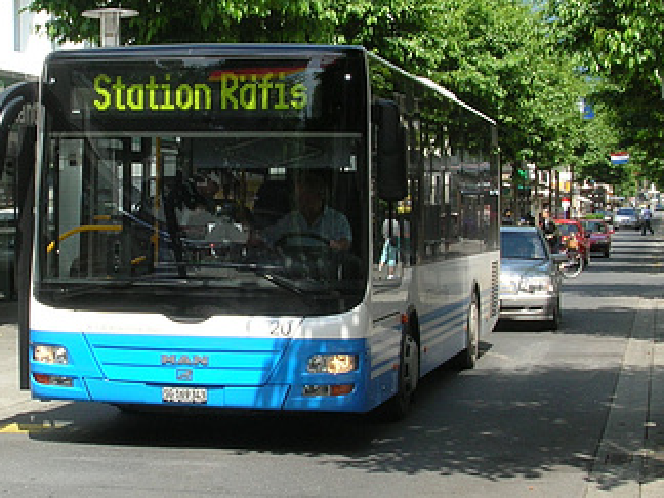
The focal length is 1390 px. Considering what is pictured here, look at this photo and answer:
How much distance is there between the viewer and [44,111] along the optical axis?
10.2 metres

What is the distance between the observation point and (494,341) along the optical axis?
65.7 ft

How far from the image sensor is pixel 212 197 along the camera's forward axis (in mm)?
9855

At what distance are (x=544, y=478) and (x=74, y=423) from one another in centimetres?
430

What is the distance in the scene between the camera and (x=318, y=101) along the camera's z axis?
996cm

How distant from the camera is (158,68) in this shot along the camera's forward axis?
10.1m

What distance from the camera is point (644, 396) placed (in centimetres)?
1363

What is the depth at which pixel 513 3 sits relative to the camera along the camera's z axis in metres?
44.1

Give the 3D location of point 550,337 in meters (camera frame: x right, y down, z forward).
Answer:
(3.16, 1.28, 20.63)

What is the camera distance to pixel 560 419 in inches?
486

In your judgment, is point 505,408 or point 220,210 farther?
point 505,408

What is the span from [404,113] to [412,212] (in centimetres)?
85

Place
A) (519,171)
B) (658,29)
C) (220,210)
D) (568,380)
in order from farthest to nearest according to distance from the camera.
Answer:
1. (519,171)
2. (658,29)
3. (568,380)
4. (220,210)

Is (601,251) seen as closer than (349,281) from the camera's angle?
No

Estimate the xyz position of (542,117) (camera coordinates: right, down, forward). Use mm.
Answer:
(6859, -4308, 46174)

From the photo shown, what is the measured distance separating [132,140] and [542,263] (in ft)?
40.9

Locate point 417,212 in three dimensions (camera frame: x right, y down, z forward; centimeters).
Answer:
(73, -32, 1211)

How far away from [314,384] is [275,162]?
62.6 inches

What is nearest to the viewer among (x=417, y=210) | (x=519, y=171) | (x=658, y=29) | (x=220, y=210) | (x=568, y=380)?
(x=220, y=210)

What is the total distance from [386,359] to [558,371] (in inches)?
224

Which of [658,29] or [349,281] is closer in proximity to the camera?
[349,281]

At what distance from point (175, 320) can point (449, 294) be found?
4901 mm

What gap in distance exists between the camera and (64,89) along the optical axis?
10140mm
